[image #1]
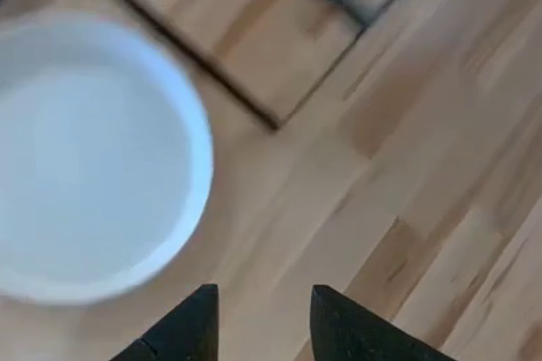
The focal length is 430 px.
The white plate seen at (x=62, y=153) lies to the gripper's left.
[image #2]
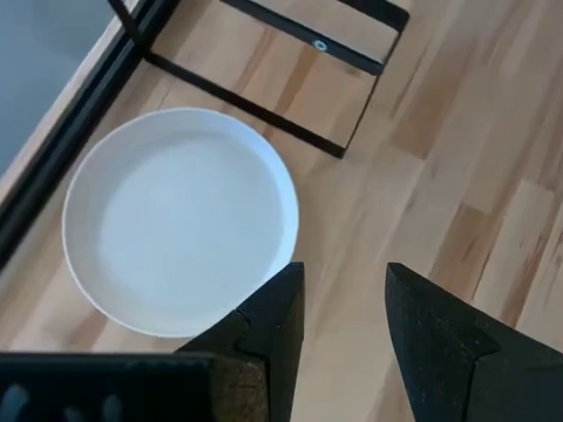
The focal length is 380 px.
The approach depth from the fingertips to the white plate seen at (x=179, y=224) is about 206 millimetres.
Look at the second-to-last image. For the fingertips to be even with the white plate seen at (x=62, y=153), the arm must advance 200 millimetres.
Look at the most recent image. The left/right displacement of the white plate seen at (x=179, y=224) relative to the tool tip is 127 millimetres left.
